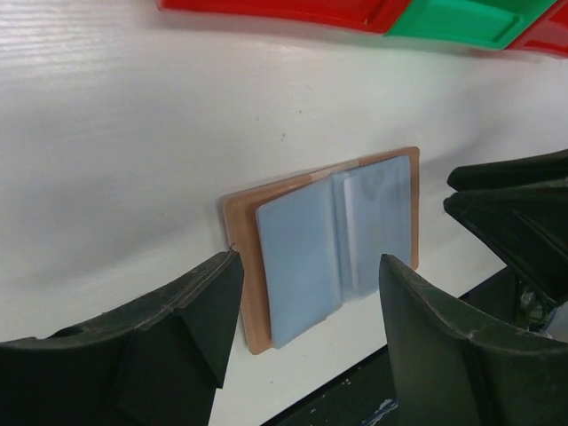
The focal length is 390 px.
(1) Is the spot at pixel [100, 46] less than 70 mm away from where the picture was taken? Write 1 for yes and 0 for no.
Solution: 0
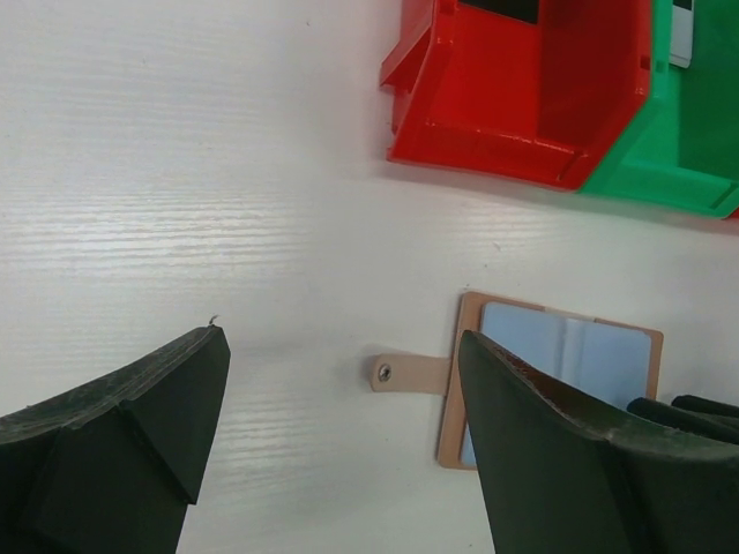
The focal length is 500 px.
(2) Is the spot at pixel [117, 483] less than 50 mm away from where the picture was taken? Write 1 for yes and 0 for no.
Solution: 0
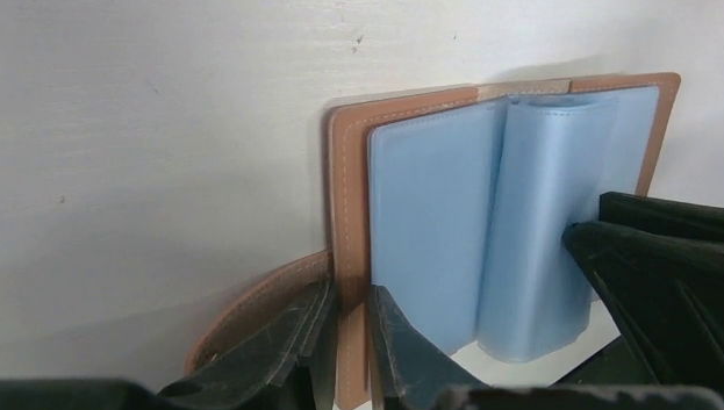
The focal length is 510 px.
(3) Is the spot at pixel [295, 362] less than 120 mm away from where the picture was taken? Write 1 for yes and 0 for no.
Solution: 1
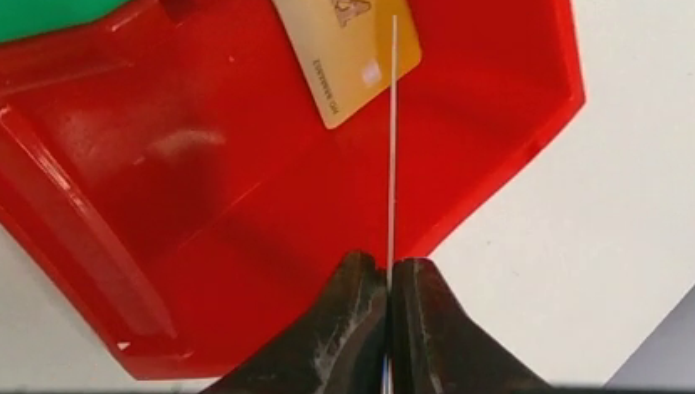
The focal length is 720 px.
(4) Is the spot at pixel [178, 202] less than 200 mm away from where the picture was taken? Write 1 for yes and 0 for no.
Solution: 0
